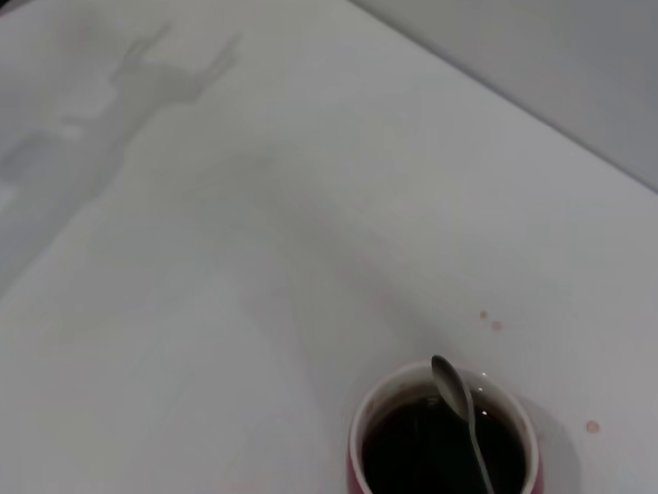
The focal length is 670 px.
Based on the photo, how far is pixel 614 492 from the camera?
0.34 meters

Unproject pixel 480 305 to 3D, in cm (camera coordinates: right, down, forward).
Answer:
(9.3, 3.6, 41.1)

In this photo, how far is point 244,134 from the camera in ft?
1.72

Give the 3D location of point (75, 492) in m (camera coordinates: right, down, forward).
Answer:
(-0.141, 0.137, 0.381)

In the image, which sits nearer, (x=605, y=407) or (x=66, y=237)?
(x=605, y=407)

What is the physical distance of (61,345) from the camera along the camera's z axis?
43.7cm

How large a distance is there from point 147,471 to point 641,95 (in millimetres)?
350

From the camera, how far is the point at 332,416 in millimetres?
384

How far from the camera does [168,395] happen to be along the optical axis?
406 millimetres

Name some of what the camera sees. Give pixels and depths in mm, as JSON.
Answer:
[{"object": "red cup", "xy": [442, 451], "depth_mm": 314}, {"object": "blue spoon", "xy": [463, 413], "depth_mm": 303}]

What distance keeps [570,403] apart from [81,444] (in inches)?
10.96

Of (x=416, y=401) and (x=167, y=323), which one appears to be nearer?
(x=416, y=401)

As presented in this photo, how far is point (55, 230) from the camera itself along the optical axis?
1.617ft

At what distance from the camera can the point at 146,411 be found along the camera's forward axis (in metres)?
0.40

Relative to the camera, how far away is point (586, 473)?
348 millimetres

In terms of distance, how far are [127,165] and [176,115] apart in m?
0.06

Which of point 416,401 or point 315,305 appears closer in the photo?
point 416,401

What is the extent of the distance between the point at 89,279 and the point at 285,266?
0.441 feet
